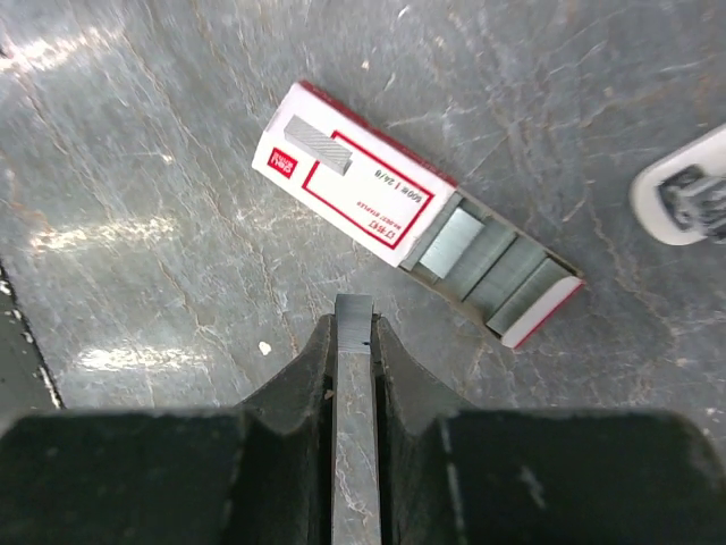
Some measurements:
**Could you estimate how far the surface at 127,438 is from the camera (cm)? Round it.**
3 centimetres

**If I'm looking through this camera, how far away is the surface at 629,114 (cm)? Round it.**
15 centimetres

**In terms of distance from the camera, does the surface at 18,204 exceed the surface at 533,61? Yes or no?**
yes

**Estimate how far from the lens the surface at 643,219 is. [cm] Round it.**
15 centimetres

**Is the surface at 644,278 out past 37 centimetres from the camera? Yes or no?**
no

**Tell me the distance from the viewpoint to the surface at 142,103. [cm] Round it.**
19 centimetres

